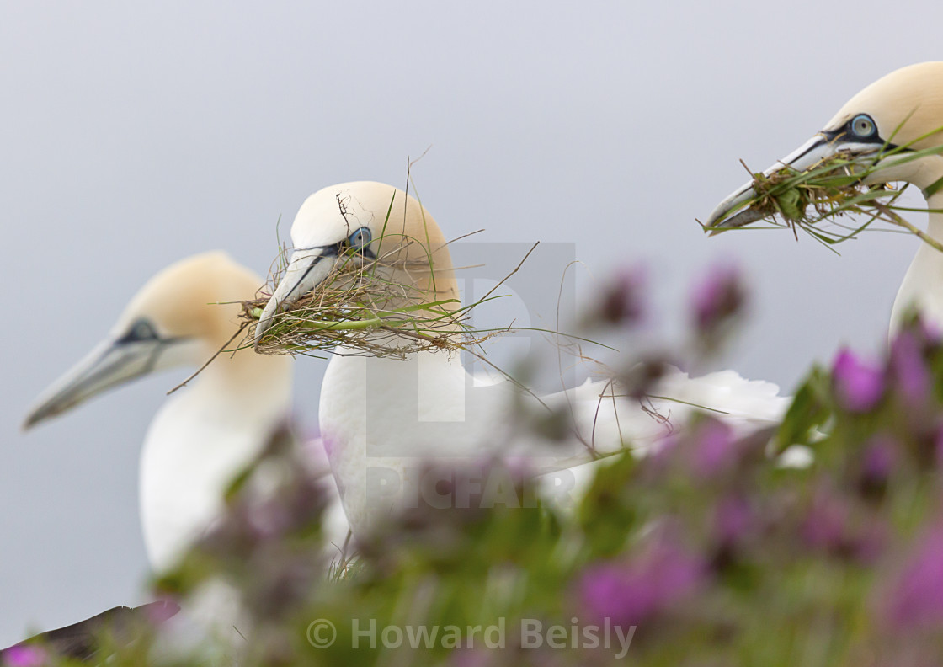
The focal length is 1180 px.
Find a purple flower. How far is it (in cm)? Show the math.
Location: (641, 582)
Edges: (583, 605), (701, 560)
Size in pixels = √((701 - 583)² + (605 - 560)²) = 126 px
Real size ≈ 4.5 cm
Depth = focal length · real size / size in pixels = 1180 · 4.5 / 126 = 42.1 cm
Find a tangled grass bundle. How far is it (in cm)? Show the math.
Location: (369, 311)
Edges: (242, 316), (510, 328)
Size in pixels = √((510 - 242)² + (328 - 316)²) = 268 px
Real size ≈ 19.7 cm
Depth = focal length · real size / size in pixels = 1180 · 19.7 / 268 = 86.7 cm
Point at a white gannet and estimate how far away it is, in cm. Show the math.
Location: (438, 381)
Edges: (272, 298), (769, 423)
Size in pixels = √((769 - 272)² + (423 - 298)²) = 512 px
Real size ≈ 38.9 cm
Depth = focal length · real size / size in pixels = 1180 · 38.9 / 512 = 89.7 cm
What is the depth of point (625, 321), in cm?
56.8
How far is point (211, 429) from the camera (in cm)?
130.6
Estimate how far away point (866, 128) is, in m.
0.92
